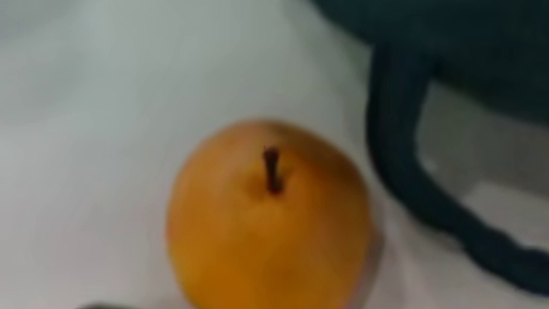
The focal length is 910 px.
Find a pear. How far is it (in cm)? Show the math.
Position in the image: (269, 230)
Opposite edges: (176, 177), (360, 283)
Apparent size = sqrt((360 - 176)^2 + (283 - 177)^2) = 212 px
True size: about 7.2 cm
Depth = focal length * true size / apparent size = 910 * 7.2 / 212 = 30.9 cm
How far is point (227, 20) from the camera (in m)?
0.401
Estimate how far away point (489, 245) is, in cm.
33.3
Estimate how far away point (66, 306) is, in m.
0.338
